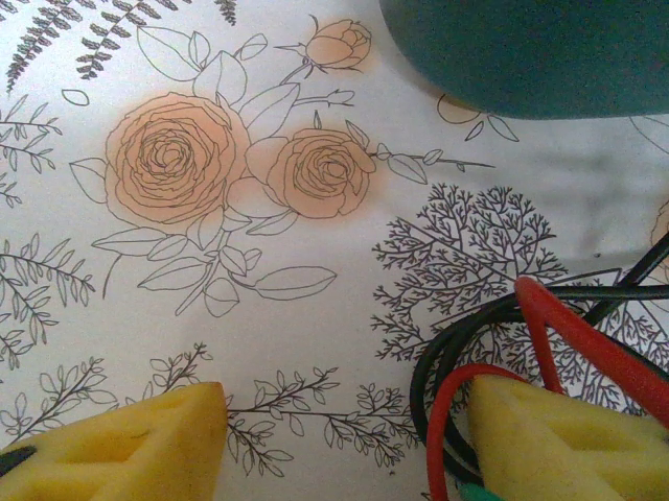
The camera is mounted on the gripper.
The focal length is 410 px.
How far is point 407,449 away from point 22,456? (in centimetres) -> About 7.3cm
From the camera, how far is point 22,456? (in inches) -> About 2.5in
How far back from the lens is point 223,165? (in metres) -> About 0.110m
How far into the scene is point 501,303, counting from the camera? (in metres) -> About 0.096m
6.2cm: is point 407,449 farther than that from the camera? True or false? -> True
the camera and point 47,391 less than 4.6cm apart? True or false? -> False
